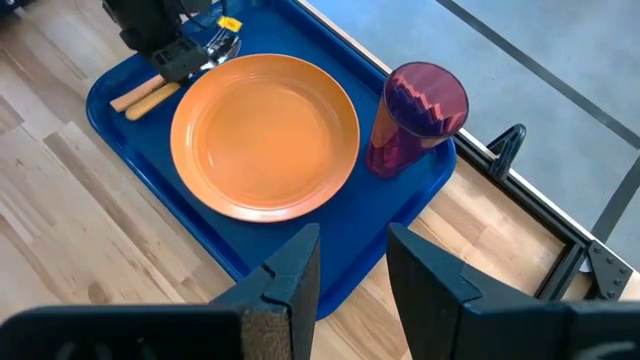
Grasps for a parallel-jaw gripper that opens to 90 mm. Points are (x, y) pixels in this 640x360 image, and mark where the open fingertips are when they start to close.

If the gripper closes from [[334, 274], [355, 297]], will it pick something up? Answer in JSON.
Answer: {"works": true}

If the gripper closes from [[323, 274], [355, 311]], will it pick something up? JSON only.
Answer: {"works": true}

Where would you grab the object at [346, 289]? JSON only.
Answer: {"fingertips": [[336, 272], [359, 293]]}

